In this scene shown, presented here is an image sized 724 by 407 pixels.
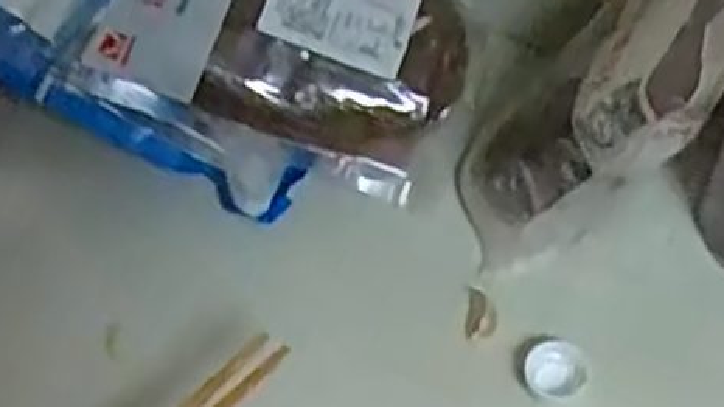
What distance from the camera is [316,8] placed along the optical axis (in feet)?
1.614

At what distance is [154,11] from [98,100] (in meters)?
0.046

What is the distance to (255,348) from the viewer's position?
1.402 ft

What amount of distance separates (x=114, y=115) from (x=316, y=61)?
9.2cm

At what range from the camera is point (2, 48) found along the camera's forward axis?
1.550ft

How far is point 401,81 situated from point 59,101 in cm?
14.8

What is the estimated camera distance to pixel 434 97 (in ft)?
1.637

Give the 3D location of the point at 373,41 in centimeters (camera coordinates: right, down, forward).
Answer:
(0.5, -7.0, 49.1)

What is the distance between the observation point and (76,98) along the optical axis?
0.491 m

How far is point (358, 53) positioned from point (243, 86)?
0.051m

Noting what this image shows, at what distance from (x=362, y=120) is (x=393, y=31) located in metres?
0.041

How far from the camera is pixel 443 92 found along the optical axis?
500mm

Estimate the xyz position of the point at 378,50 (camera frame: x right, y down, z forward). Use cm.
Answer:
(0.7, -6.6, 49.0)

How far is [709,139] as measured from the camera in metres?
0.484

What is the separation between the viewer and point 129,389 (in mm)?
485

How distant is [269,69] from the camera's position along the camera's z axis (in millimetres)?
483

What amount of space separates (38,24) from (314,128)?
0.406 feet

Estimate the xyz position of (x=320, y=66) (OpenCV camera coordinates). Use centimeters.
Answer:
(-1.8, -5.8, 48.5)
